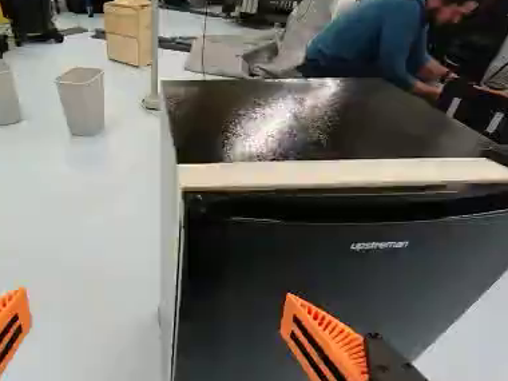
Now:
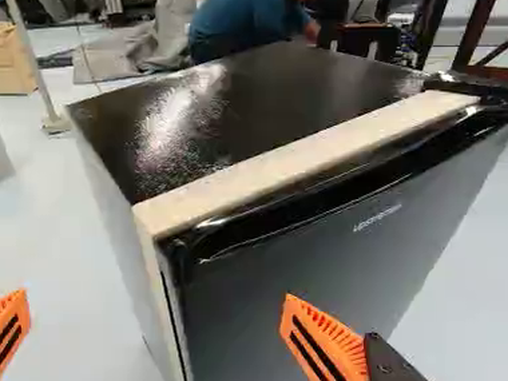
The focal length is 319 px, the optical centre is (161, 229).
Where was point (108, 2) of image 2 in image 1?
[246, 0]
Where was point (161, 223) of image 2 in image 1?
[192, 181]
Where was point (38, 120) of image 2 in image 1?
[140, 93]
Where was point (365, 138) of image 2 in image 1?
[393, 175]
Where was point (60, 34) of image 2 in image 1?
[190, 20]
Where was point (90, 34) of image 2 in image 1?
[217, 26]
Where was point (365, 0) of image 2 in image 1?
out of view
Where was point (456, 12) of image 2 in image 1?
out of view
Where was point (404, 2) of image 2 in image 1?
out of view
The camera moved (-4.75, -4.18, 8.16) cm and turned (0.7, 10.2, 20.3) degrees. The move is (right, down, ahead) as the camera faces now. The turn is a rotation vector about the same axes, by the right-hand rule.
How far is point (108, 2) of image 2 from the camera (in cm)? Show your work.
Match in image 1: (246, 0)
Lens distortion: small
With the camera's turn undone = (246, 0) rotated by (-0.7, -10.2, -20.3) degrees = (106, 3)
Disparity in x = 106 - 108 = -2 px, too small to triangulate
Depth by eye ~ 481.7 cm
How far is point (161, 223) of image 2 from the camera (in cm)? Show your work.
Match in image 1: (192, 181)
Lens distortion: small
With the camera's turn undone = (192, 181) rotated by (-0.7, -10.2, -20.3) degrees = (118, 187)
Disparity in x = 118 - 161 = -43 px
Pixels from centre = 118 - 161 = -43 px
Depth = (focal length * move right - pixels from centre * move ahead) / disparity = (319 * (-4.75) - (-43) * 8.16) / (-43) = (-1515.25 - (-350.88)) / (-43) = -1164.37 / (-43) = 27.1 cm
